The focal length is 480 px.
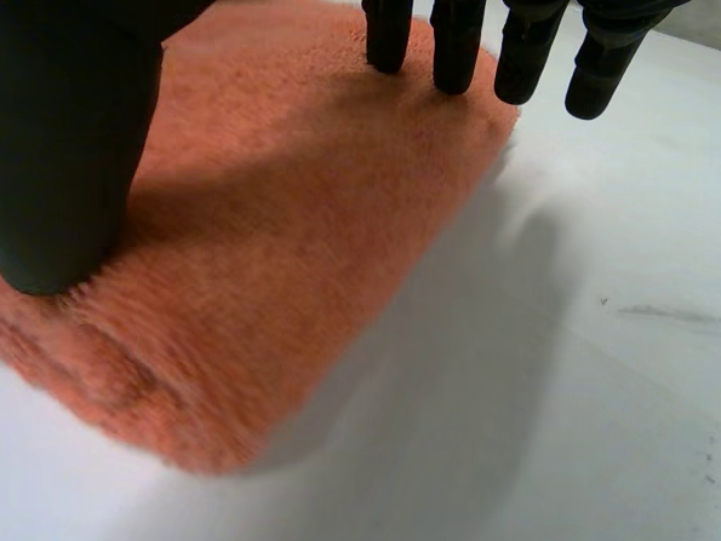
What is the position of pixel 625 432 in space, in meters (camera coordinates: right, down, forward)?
(0.071, 0.044, 0.127)

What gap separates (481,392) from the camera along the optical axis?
13.0 cm

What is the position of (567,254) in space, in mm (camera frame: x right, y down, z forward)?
(79, -6, 180)

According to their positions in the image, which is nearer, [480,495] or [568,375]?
[480,495]

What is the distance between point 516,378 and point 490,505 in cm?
3.8

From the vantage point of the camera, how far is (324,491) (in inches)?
4.24

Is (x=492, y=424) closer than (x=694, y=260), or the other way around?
(x=492, y=424)

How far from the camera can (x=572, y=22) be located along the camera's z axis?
47.0cm

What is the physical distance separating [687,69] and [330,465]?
18.96 inches

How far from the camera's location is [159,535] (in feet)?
0.325

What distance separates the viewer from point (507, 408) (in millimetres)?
127

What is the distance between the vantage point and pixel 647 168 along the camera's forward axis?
9.63 inches

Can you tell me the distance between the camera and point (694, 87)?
14.69 inches

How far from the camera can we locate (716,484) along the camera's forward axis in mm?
120

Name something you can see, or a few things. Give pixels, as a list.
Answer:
- towel (286, 243)

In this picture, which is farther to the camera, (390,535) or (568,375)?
(568,375)

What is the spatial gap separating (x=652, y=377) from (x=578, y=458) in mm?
43

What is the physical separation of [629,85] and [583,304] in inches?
10.48
